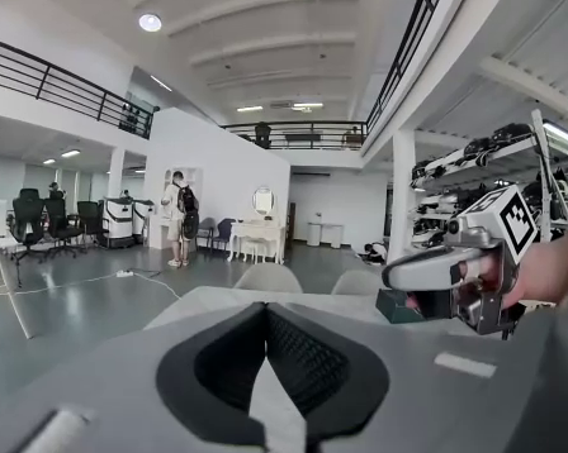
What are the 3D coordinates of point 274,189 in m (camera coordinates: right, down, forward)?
(-0.192, -0.776, 3.896)

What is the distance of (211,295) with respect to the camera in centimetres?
72.3

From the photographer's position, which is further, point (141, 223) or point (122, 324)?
point (141, 223)

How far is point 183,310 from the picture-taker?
57.8 cm

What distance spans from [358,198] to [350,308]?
593.2cm

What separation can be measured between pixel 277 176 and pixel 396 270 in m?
3.86

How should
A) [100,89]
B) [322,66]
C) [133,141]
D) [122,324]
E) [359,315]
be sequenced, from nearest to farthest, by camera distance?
[359,315]
[122,324]
[100,89]
[133,141]
[322,66]

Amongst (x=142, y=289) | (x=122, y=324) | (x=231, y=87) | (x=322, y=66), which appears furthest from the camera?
(x=231, y=87)

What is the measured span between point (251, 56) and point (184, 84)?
2603 mm

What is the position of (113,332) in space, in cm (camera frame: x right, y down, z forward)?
(-137.0, 92.2, 112.7)

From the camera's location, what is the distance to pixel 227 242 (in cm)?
388.3

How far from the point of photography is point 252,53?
15.742ft

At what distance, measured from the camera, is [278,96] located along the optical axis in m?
7.21

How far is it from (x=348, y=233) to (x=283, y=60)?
6314 mm

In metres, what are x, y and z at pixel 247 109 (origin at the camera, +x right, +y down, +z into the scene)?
(-1.585, -5.398, 7.715)

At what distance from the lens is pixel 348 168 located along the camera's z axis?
17.498ft

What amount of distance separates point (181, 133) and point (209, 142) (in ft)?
2.99

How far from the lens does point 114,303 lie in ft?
4.98

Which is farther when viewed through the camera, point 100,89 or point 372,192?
point 372,192

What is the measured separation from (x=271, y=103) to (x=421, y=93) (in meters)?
7.41

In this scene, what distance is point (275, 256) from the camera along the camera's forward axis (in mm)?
3828

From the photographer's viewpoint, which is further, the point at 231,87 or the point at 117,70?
the point at 231,87

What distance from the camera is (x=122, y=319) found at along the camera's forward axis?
132.8cm
